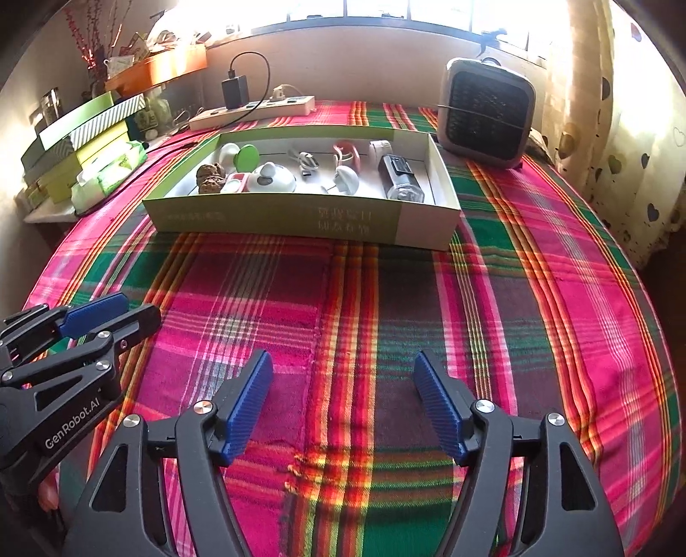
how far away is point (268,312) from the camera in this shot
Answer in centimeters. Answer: about 14.2 cm
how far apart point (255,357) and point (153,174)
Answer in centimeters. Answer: about 34.7 cm
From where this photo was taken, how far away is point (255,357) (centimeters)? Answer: about 10.5 cm
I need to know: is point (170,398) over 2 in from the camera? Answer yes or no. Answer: yes
